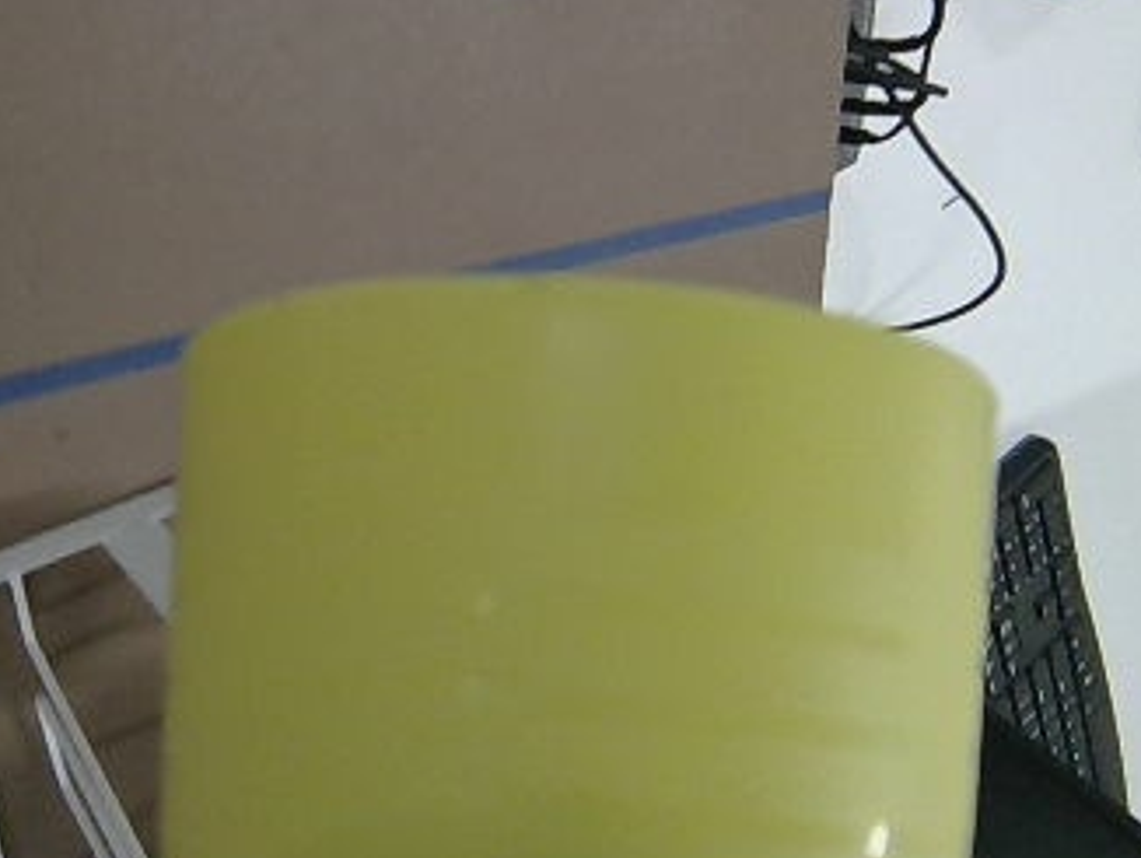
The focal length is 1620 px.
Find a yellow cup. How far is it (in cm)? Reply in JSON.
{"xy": [575, 639], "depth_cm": 10.1}
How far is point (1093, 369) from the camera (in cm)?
101.2
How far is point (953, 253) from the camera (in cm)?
90.2
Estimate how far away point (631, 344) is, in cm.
10.3
